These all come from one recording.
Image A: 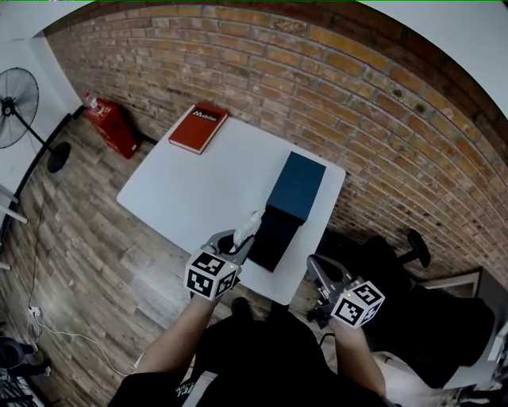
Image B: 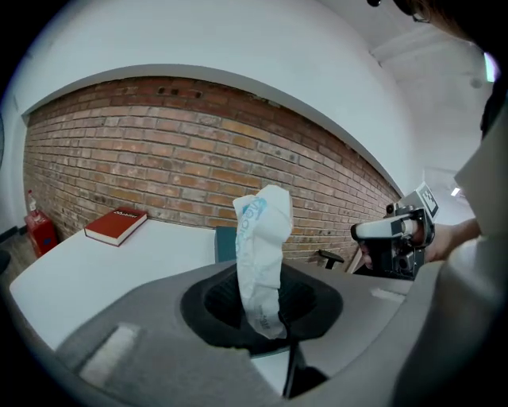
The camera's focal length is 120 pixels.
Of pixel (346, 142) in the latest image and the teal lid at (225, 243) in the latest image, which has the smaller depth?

The teal lid at (225, 243) in the latest image

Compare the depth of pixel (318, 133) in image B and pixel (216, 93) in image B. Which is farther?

Pixel (318, 133) in image B

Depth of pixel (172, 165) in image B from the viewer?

46.1cm

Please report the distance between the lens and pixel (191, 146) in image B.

46.7cm

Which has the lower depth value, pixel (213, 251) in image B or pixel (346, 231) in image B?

Pixel (213, 251) in image B

